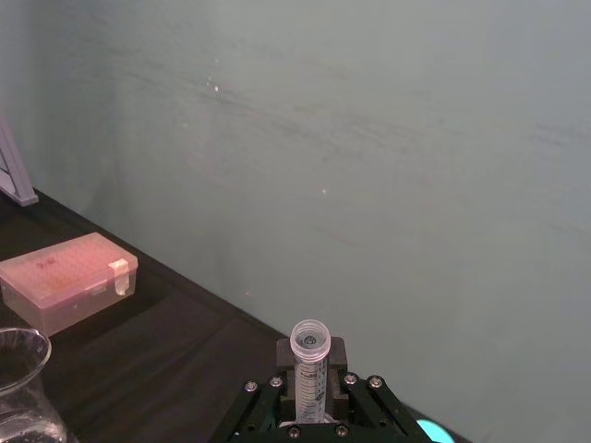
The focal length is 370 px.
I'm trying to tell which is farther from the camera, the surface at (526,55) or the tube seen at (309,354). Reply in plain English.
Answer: The surface at (526,55) is the more distant one.
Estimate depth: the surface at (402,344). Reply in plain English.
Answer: Estimated at 805 mm.
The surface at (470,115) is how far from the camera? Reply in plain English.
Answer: 603 mm or so.
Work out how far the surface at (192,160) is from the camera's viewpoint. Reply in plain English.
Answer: I'd say 911 mm.
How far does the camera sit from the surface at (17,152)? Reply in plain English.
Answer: That's 557 mm.
